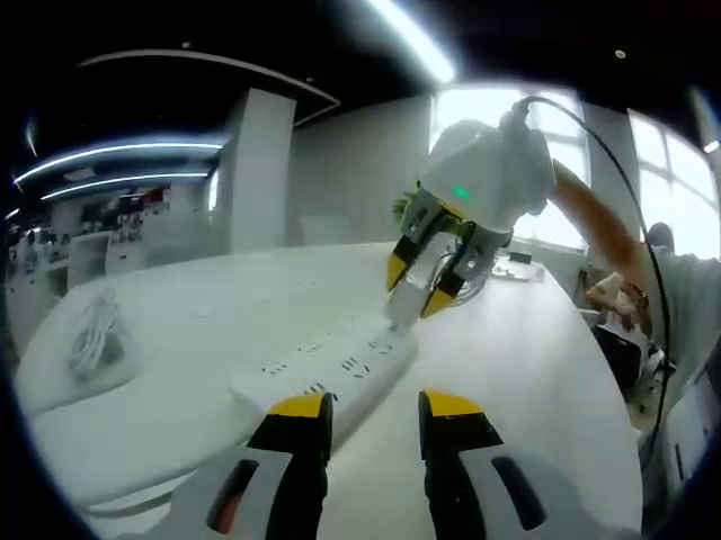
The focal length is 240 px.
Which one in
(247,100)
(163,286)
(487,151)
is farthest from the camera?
(247,100)

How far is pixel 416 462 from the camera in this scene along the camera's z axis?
12.1 cm

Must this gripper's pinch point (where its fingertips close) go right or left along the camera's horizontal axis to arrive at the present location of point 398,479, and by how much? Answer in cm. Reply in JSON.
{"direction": "right", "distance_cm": 2.0}

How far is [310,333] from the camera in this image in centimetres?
29.4

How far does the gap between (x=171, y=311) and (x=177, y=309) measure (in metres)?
0.011

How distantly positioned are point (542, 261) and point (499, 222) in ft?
7.457

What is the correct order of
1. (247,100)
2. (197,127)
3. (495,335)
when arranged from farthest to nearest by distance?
1. (197,127)
2. (247,100)
3. (495,335)

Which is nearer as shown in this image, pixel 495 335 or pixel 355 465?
pixel 355 465

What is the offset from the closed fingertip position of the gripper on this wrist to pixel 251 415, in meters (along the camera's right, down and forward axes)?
(-0.085, 0.048, 0.017)

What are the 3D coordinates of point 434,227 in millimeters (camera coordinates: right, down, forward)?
(62, -53, 222)

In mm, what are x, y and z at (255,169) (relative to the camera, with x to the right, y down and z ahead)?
(-1336, -1321, 2331)

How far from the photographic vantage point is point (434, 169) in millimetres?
130

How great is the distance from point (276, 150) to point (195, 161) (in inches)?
92.65

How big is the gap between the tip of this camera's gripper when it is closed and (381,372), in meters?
0.075

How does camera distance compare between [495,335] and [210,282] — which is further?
[210,282]

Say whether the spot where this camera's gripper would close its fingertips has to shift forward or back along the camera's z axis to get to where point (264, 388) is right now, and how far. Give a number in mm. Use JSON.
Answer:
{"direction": "forward", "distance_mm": 21}

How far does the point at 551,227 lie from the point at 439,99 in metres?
1.827

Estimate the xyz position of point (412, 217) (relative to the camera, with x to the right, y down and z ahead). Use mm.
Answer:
(41, -63, 222)

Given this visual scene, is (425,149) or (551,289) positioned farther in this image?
(425,149)

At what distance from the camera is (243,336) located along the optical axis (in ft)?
0.861

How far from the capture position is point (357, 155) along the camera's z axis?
2.843m

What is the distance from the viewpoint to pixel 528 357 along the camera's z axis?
248 mm

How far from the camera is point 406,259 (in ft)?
0.790

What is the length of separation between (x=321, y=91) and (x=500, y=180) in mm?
3324

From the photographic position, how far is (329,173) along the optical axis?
3.177 metres

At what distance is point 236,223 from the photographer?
233.0cm

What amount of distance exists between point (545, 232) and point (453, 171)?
227.3 centimetres
